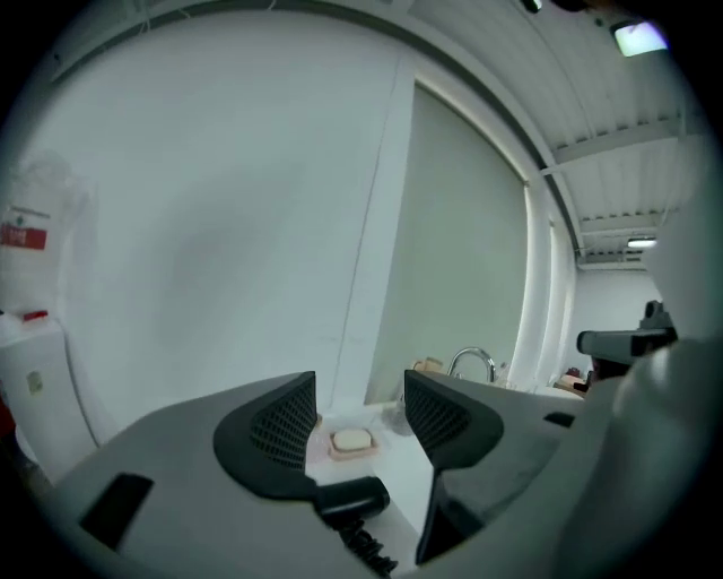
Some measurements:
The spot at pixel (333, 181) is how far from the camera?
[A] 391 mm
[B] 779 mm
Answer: A
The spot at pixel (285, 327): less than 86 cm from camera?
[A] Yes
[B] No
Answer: A
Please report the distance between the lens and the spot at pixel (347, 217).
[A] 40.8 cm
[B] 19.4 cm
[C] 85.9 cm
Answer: A
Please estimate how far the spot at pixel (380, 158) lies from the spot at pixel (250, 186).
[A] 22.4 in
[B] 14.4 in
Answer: B
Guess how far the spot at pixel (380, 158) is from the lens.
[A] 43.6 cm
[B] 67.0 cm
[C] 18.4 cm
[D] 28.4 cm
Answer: A
